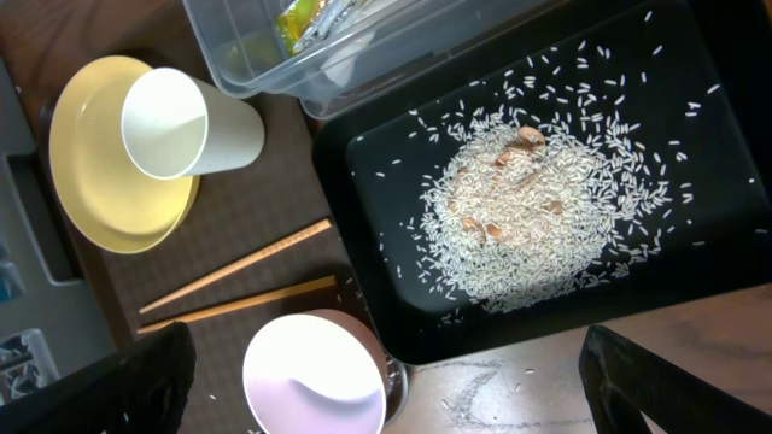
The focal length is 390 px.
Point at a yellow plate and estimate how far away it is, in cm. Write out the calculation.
Pixel: (127, 209)
Endpoints: (78, 71), (153, 245)
Apparent span = √((153 - 78)² + (245 - 71)²) = 189 px
True span ≈ 18.1 cm
Depth = focal length · true span / apparent span = 390 · 18.1 / 189 = 37.3 cm
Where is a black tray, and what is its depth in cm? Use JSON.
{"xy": [714, 56], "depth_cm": 23.5}
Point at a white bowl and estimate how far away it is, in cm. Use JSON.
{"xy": [315, 361], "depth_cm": 33.9}
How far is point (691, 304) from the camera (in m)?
0.256
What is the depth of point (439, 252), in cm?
30.2
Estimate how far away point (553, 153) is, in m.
0.269
